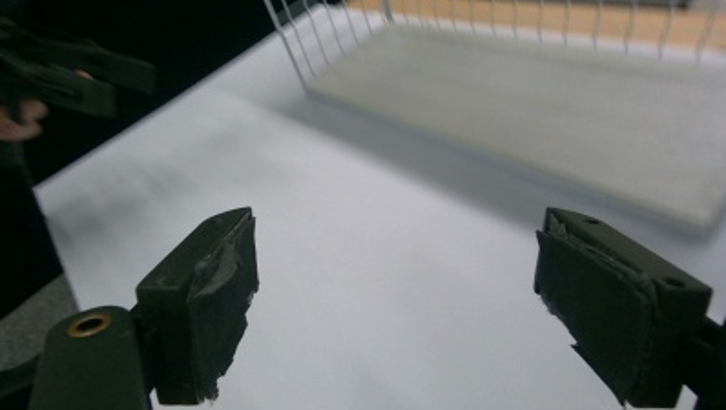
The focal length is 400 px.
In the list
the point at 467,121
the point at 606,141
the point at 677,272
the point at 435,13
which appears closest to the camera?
the point at 677,272

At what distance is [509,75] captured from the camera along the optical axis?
0.357m

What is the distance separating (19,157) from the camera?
13.18 inches

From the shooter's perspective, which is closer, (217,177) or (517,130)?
(517,130)

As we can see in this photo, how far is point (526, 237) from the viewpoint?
25.9cm

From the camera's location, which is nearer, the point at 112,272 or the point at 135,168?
the point at 112,272

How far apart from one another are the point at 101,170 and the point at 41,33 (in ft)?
0.668

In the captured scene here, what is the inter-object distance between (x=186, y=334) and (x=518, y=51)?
396 millimetres

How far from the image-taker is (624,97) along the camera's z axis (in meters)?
0.298

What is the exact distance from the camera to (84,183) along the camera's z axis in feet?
1.558

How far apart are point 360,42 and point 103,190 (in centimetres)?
35.0

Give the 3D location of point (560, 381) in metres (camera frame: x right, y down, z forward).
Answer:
(0.100, 0.090, 0.198)

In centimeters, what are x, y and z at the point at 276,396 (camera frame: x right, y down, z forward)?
(-5.2, 11.5, 23.6)

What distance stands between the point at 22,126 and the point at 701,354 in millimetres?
427

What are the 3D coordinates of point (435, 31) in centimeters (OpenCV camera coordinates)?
(8.3, -19.9, 45.6)

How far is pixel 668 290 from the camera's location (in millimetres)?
63

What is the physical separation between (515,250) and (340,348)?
0.128 m

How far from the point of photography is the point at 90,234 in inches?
15.84

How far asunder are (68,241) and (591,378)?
1.542 feet

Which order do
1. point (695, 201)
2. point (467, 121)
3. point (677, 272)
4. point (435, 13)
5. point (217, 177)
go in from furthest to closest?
point (435, 13), point (217, 177), point (467, 121), point (695, 201), point (677, 272)

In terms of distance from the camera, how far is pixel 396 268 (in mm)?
273

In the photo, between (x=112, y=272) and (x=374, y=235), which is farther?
(x=112, y=272)

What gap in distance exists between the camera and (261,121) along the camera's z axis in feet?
1.500
